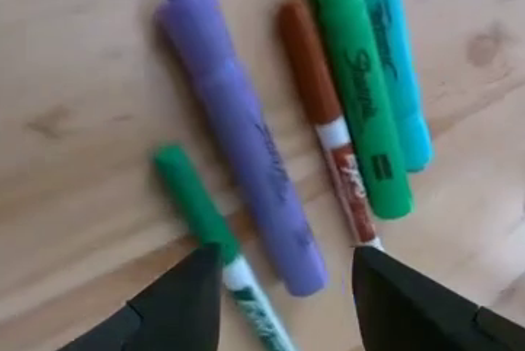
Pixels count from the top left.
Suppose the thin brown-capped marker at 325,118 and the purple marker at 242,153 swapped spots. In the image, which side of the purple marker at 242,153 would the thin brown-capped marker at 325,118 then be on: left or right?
Left
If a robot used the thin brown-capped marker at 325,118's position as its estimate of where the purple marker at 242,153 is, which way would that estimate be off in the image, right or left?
Right
